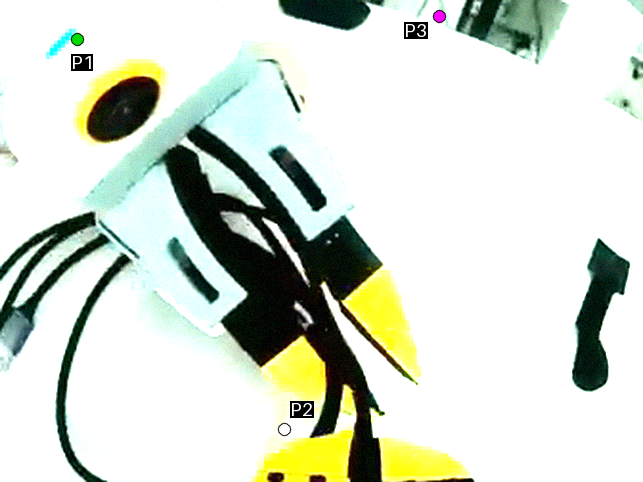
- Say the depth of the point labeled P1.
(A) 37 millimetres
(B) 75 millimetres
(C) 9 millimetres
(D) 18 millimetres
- B
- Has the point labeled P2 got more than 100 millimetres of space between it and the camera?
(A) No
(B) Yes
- B
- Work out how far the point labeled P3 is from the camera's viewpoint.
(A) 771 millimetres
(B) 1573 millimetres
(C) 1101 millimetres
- B
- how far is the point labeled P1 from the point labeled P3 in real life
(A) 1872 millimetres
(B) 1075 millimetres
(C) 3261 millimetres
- A
